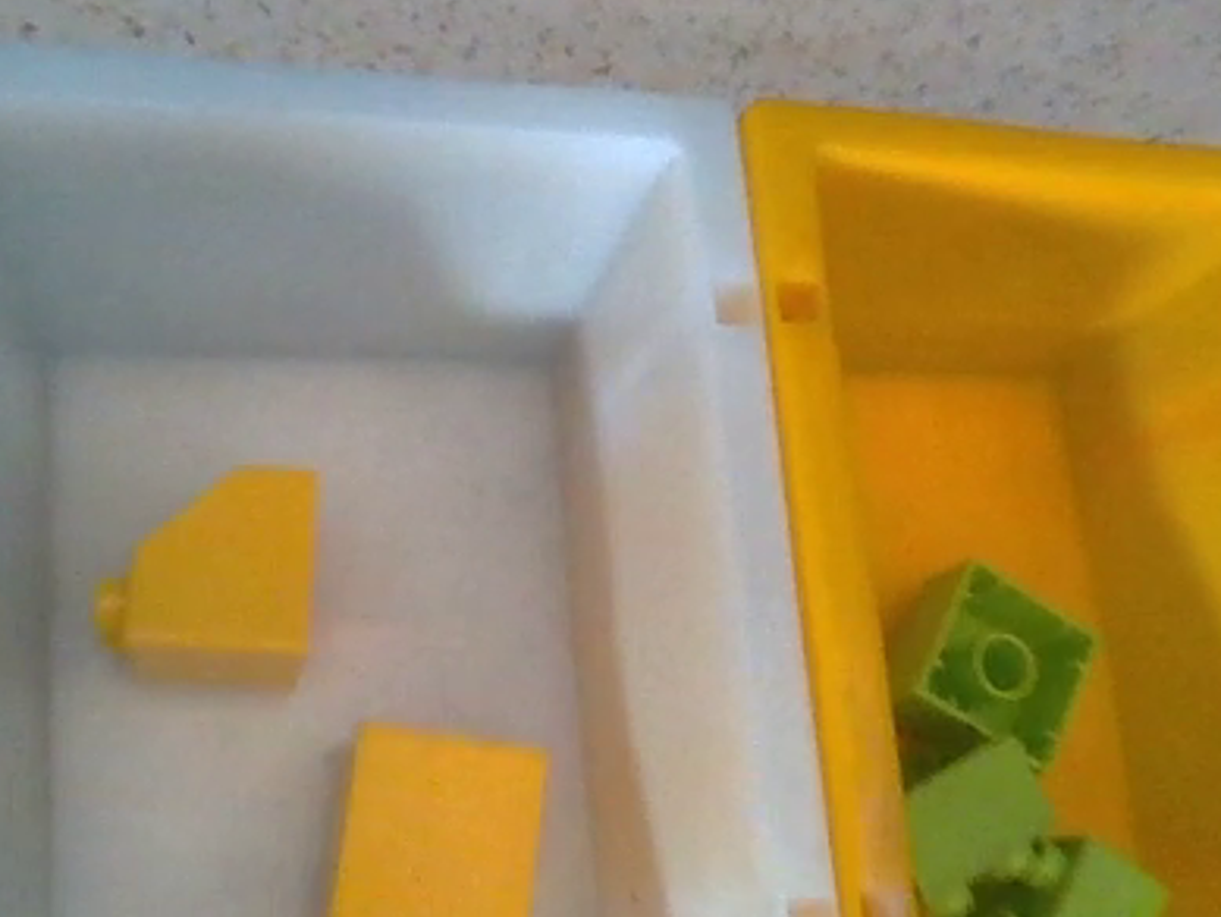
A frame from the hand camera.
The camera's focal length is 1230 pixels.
(1) Width across the yellow lego near column 208, row 607, please. Tell me briefly.
Solution: Around 3.0 centimetres across.
(2) closest to cam between the yellow container near column 1093, row 368 and the yellow lego near column 208, row 607? Answer in a sentence.
Solution: The yellow lego is closer.
(3) Could you estimate how far the white container near column 158, row 274 is from the camera? Tell me briefly.
Solution: 20.4 centimetres, roughly.
